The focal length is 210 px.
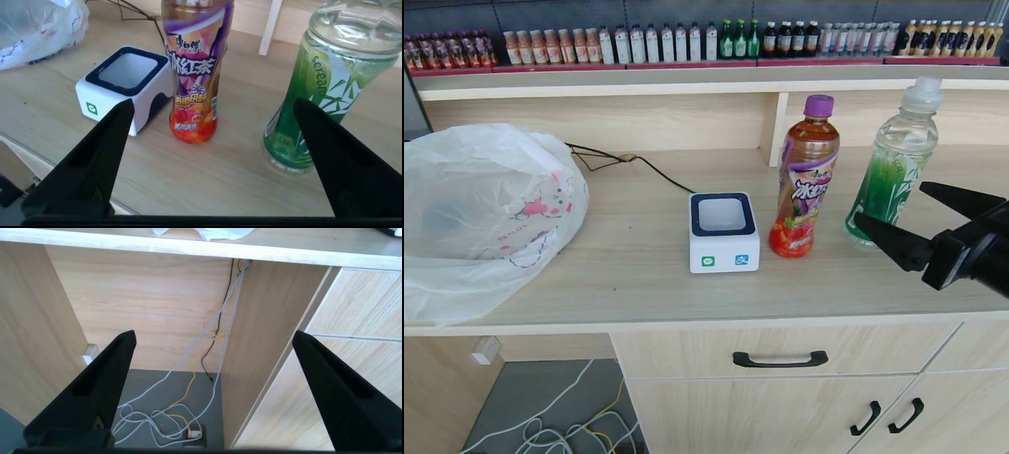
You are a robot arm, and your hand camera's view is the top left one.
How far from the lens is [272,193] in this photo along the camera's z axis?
0.751ft

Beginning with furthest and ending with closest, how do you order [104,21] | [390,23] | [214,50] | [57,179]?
[104,21], [214,50], [390,23], [57,179]

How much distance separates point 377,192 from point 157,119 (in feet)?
0.87

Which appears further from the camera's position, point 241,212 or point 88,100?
point 88,100

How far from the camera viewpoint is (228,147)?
27.4cm

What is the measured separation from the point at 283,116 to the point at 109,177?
0.17m

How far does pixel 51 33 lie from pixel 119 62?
0.21 m

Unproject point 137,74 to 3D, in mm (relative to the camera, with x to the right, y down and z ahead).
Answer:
(-84, -52, 277)

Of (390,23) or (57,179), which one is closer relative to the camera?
(57,179)

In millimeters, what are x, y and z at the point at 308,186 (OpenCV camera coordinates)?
(125, 85, 235)

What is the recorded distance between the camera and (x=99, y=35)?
0.51 metres

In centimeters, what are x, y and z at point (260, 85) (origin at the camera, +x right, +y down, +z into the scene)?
(11.1, -5.0, 37.4)

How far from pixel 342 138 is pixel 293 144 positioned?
123 mm

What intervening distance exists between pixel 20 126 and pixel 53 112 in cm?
4.4

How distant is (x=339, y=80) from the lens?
147mm

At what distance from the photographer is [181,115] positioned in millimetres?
240

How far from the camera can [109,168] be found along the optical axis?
87 mm

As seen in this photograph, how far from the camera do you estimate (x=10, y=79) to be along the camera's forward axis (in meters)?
0.37

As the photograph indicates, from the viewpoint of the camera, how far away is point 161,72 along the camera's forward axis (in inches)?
11.00

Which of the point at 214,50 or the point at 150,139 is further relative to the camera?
the point at 150,139

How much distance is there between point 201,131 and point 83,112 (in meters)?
0.17

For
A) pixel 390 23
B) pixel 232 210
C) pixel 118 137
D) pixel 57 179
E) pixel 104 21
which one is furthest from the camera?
pixel 104 21

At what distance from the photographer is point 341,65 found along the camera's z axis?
0.451 ft
